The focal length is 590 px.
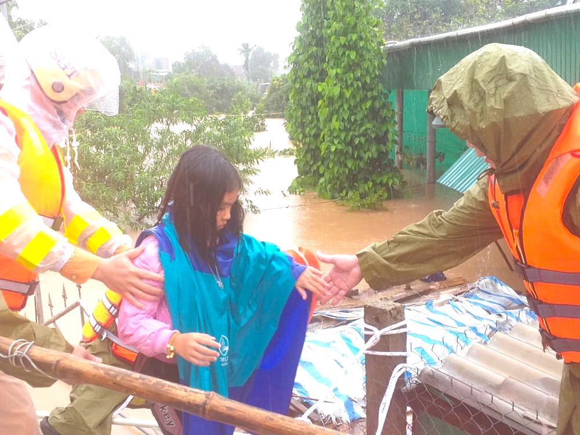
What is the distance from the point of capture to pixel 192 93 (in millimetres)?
9344

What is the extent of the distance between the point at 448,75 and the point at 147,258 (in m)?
1.16

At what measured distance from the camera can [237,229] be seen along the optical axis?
220cm

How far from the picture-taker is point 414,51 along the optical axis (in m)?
10.5

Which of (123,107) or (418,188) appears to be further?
(418,188)

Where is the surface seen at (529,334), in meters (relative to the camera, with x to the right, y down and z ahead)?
(1.27, 0.62, 3.13)

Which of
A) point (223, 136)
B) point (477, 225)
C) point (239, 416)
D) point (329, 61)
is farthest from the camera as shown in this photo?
point (329, 61)

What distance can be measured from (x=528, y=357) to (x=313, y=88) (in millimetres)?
9327

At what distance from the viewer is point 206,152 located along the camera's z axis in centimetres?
207

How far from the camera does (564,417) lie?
1.82 metres

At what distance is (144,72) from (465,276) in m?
5.60

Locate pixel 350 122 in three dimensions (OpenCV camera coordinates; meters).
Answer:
(1.14, -1.80, 11.23)

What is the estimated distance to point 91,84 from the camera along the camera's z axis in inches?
90.7

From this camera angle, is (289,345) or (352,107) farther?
(352,107)

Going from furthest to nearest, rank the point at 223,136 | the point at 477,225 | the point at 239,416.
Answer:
1. the point at 223,136
2. the point at 477,225
3. the point at 239,416

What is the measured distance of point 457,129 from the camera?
1.74 metres

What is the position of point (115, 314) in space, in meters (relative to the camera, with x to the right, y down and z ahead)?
(-0.70, 0.39, 2.36)

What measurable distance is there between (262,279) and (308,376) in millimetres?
1900

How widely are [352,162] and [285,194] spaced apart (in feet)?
7.29

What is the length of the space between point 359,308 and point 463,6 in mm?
15828

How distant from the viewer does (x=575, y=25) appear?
5828mm

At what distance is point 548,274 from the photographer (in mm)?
1772

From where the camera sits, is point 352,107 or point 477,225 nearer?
point 477,225
